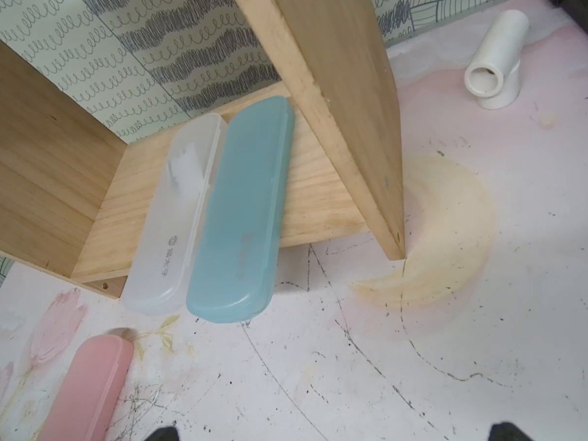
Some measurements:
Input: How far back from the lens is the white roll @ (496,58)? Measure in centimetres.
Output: 27 centimeters or so.
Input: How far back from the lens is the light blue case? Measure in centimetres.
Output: 26 centimeters or so.
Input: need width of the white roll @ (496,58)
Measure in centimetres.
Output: The white roll @ (496,58): about 3 centimeters.
